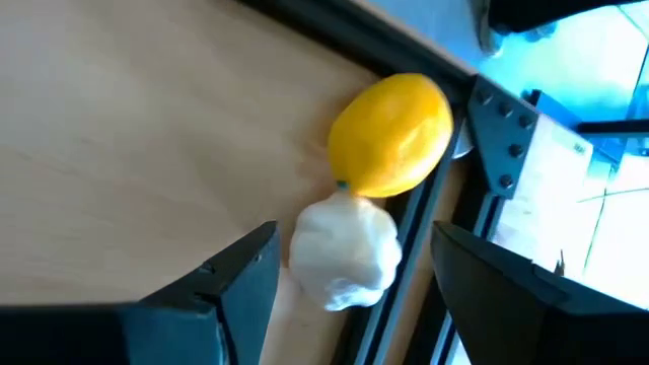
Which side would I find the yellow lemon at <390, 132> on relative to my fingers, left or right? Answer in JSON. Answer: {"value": "right"}
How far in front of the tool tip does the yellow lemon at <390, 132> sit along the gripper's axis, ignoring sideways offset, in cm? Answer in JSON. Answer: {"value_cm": 4.7}
